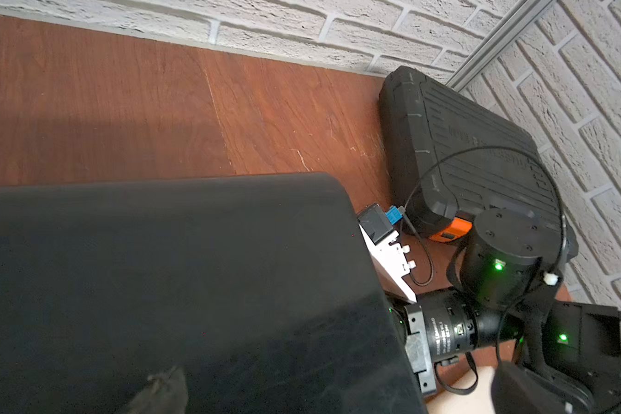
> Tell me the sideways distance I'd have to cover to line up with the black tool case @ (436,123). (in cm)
right 14.5
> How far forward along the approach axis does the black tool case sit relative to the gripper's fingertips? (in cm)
41.0
